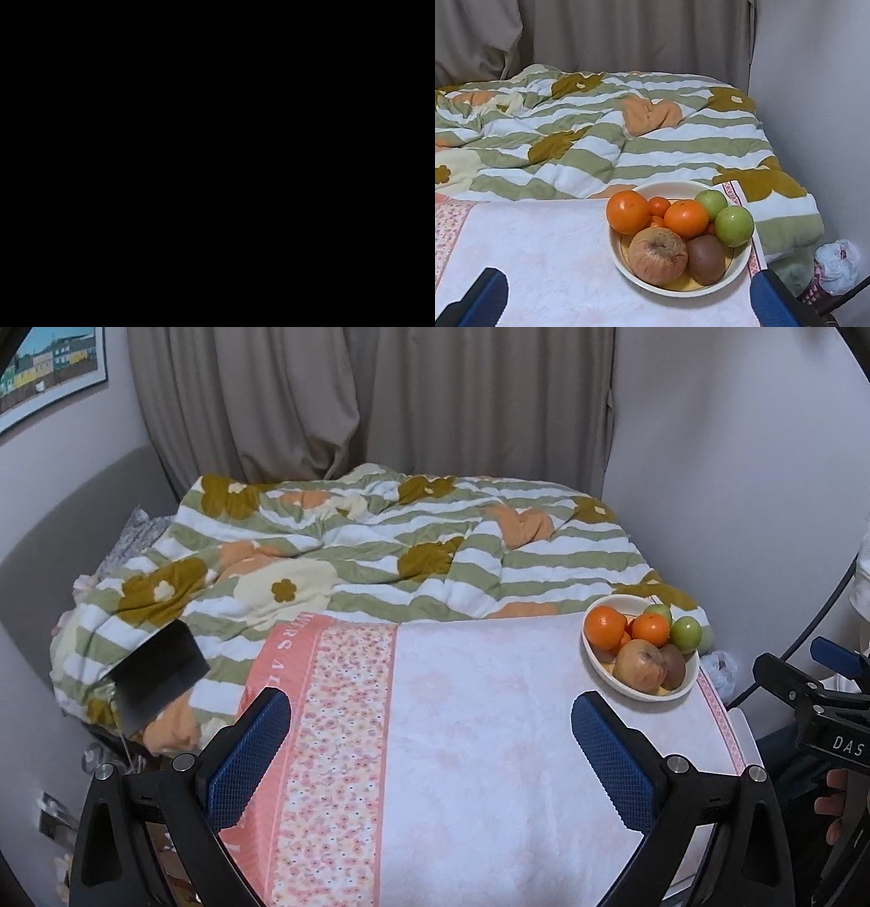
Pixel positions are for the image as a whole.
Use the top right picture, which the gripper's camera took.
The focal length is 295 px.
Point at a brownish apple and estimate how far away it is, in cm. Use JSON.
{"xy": [658, 254], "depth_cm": 32.1}
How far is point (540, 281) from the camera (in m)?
0.373
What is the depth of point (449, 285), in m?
0.361
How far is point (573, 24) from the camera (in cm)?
128.2
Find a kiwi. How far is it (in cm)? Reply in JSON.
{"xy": [705, 259], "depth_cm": 34.5}
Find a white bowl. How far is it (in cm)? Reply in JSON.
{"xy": [743, 263], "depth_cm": 34.3}
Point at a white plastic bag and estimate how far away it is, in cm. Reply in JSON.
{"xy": [835, 259], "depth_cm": 64.3}
